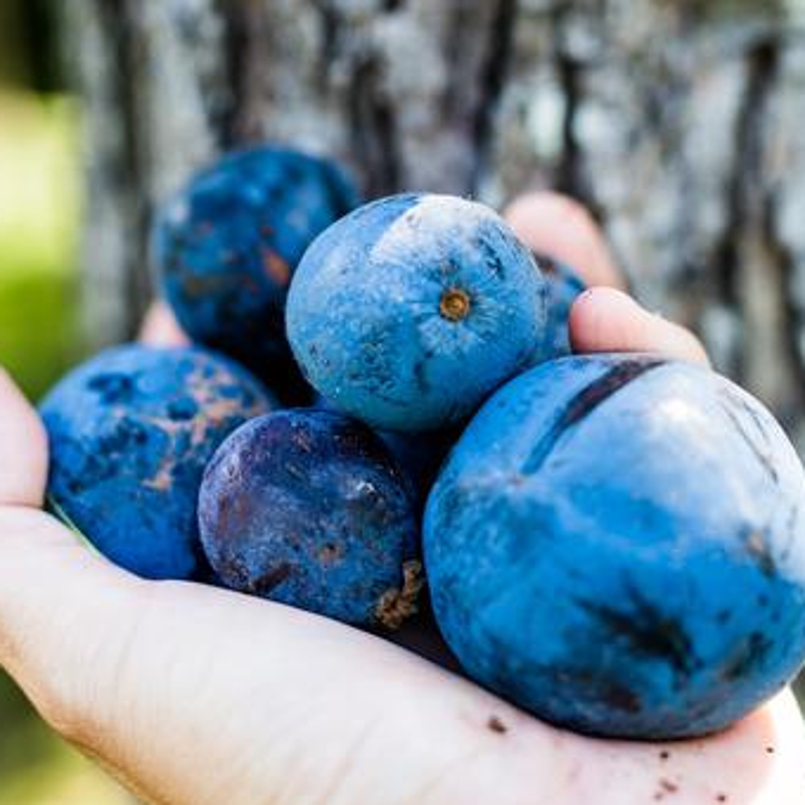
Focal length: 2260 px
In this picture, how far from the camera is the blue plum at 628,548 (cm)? Looks like 25.3 centimetres.
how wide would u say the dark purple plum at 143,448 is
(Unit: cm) I'd say 2.9 centimetres.
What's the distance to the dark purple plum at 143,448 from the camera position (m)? 0.299 metres or so.
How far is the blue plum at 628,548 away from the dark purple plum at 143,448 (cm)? My estimate is 7.7 centimetres.
